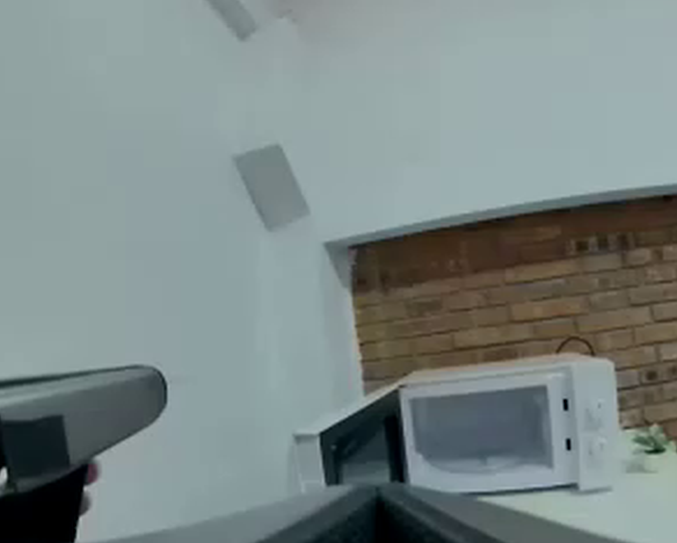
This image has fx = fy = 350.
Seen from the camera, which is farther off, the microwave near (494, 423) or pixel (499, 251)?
pixel (499, 251)
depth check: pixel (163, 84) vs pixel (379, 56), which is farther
pixel (379, 56)
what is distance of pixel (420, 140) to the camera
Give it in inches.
38.7
